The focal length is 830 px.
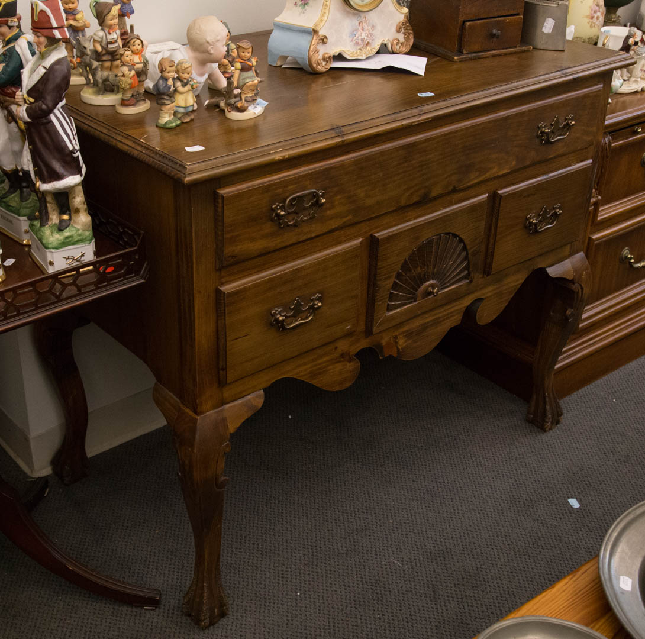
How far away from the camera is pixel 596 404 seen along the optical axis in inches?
90.9

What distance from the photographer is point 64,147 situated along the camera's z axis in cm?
120

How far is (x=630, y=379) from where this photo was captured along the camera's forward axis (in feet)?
7.93

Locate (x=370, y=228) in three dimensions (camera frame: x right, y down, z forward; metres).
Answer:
(0.08, -0.16, 1.46)

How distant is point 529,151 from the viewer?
1.66m

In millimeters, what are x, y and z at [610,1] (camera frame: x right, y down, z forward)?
(796, -879, 2283)

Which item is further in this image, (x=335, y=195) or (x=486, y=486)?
(x=486, y=486)

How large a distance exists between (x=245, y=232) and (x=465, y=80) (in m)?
0.59

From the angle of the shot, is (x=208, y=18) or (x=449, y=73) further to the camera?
(x=449, y=73)

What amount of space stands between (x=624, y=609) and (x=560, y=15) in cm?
121

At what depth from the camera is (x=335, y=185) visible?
1355mm

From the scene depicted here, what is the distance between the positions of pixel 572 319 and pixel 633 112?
52 centimetres

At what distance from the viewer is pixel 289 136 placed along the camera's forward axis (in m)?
1.28

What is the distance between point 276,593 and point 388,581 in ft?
0.78

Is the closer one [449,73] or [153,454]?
[449,73]

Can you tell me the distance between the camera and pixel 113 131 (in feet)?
4.20

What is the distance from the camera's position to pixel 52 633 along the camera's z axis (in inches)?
62.8

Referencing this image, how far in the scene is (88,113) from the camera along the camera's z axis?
1342 millimetres

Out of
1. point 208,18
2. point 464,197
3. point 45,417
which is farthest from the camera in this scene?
point 45,417

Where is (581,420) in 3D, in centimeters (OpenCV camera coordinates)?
(71, 27, 225)

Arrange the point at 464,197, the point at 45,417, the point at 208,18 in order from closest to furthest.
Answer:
the point at 208,18, the point at 464,197, the point at 45,417

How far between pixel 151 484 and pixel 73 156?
0.97 metres

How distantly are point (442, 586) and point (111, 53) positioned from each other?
4.00 feet
